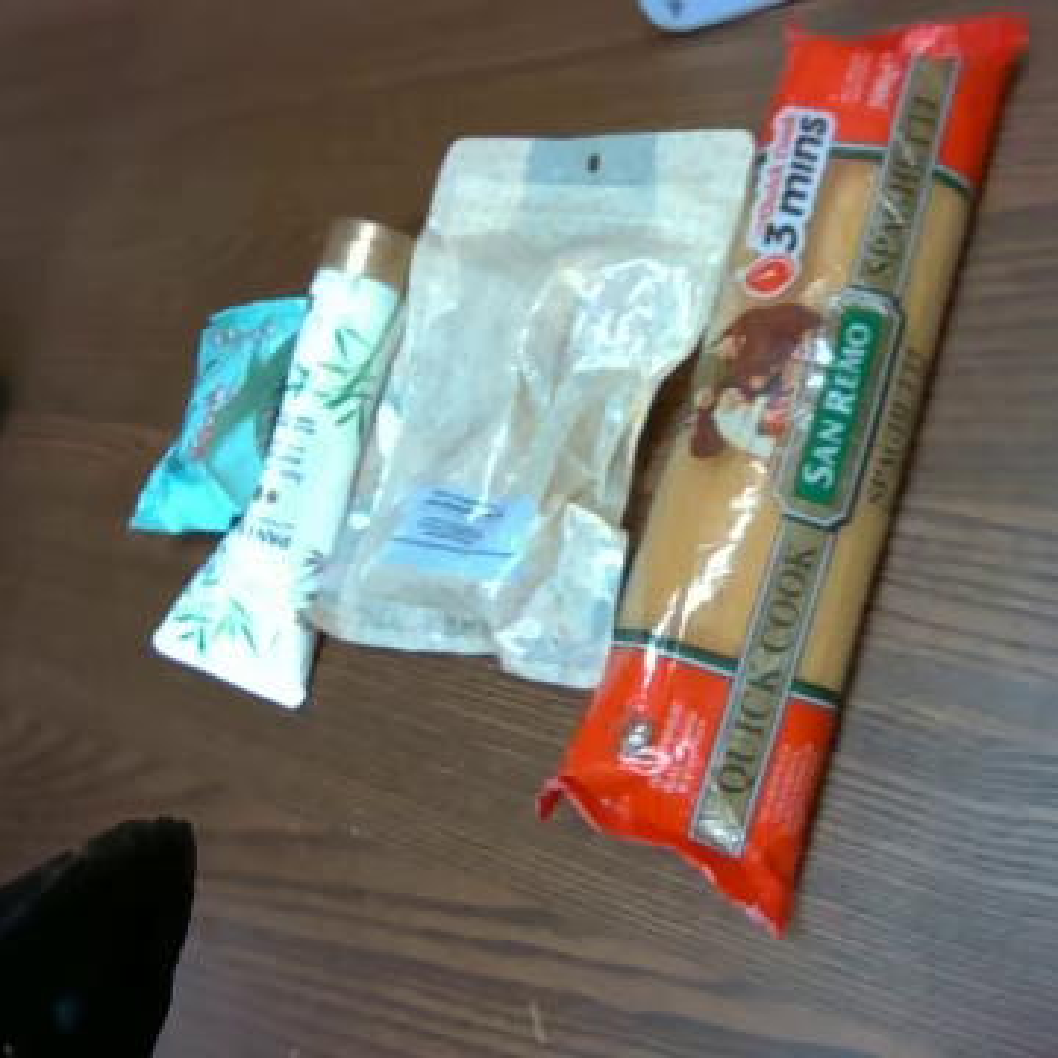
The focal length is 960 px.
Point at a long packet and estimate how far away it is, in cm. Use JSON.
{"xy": [689, 777], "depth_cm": 28.6}
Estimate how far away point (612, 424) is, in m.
0.359
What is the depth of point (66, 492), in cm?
54.2
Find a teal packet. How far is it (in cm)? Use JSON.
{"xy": [204, 474], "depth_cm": 43.3}
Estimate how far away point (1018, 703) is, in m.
0.285
